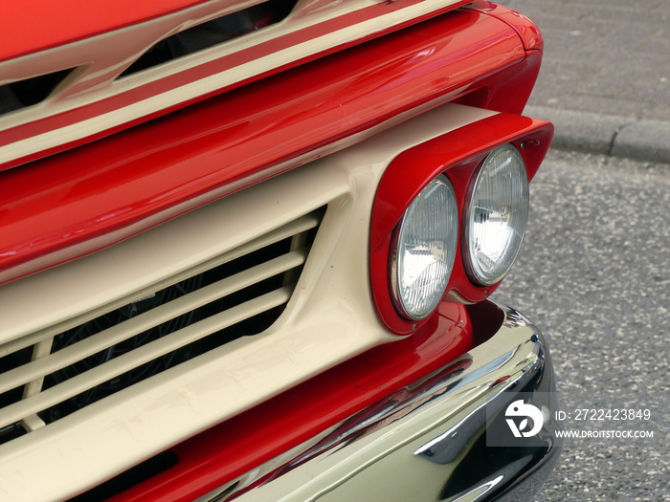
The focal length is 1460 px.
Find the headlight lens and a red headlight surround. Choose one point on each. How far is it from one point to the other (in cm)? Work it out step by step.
Headlight lens: pixel (425, 250), depth ≈ 145.0 cm
Red headlight surround: pixel (459, 173), depth ≈ 146.7 cm
Gap in the image plane ≈ 8.5 cm
Depth gap = 146.7 − 145.0 = 1.7 cm
Straight-line distance = √(gap in the image plane² + depth gap²) = √(8.5² + 1.7²) = 8.7 cm
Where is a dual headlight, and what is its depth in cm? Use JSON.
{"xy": [442, 232], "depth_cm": 145.9}
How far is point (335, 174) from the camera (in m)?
1.392
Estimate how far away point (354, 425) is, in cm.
141.5
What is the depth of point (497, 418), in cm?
147.5
